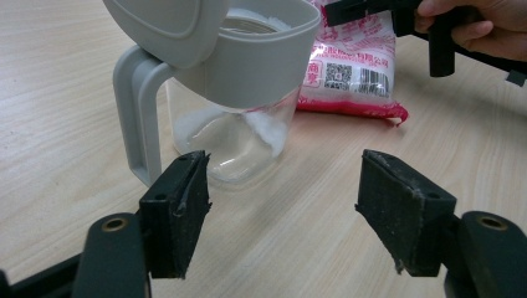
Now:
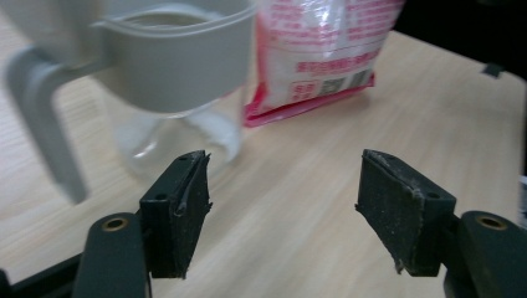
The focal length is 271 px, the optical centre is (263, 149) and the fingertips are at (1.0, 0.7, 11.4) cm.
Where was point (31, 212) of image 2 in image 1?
[106, 193]
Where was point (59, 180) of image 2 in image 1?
[139, 165]
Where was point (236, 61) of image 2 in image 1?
[298, 67]
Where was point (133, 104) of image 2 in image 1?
[203, 98]
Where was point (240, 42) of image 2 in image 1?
[301, 51]
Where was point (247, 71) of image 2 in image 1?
[303, 77]
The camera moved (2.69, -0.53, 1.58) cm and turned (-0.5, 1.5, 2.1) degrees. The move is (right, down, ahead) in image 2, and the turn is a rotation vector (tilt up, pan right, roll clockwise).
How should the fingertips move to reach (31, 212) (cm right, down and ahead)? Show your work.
In image 1: (106, 193)
Lens distortion: small
Corrected for the turn = (106, 193) rotated by (0.5, -1.5, -2.1) degrees = (98, 197)
Parallax in x = 98 - 31 = 67 px
Pixels from centre = 98 - 263 = -165 px
Depth = (focal length * move right - pixels from centre * move ahead) / parallax = (271 * 2.69 - (-165) * 1.58) / 67 = (728.99 - (-260.7)) / 67 = 989.69 / 67 = 14.8 cm
Right of the camera = (x - centre x) * depth / focal length = (31 - 263) * 14.8 / 271 = -12.7 cm
Down from the camera = (y - centre y) * depth / focal length = (212 - 149) * 14.8 / 271 = 3.4 cm
Offset = (right, down, depth) - fingertips = (-12.7, 3.4, 14.8) - (1.0, 0.7, 11.4) = (-13.7, 2.7, 3.4) cm
Between the fingers? no
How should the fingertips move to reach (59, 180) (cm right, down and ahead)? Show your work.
In image 1: (139, 165)
Lens distortion: small
Corrected for the turn = (139, 165) rotated by (0.5, -1.5, -2.1) degrees = (131, 168)
Parallax in x = 131 - 59 = 72 px
Pixels from centre = 131 - 263 = -132 px
Depth = (focal length * move right - pixels from centre * move ahead) / parallax = (271 * 2.69 - (-132) * 1.58) / 72 = (728.99 - (-208.56)) / 72 = 937.55 / 72 = 13.0 cm
Right of the camera = (x - centre x) * depth / focal length = (59 - 263) * 13.0 / 271 = -9.8 cm
Down from the camera = (y - centre y) * depth / focal length = (180 - 149) * 13.0 / 271 = 1.5 cm
Offset = (right, down, depth) - fingertips = (-9.8, 1.5, 13.0) - (1.0, 0.7, 11.4) = (-10.8, 0.8, 1.6) cm
Between the fingers? no
